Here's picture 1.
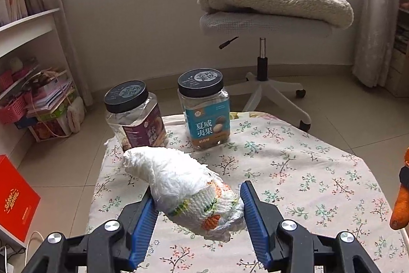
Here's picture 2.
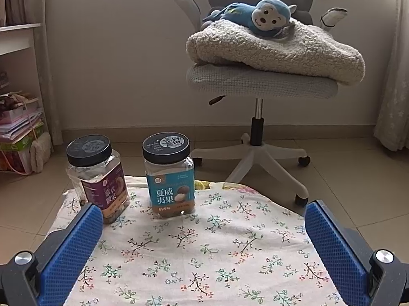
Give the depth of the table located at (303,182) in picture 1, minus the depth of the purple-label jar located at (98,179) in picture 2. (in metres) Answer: -0.08
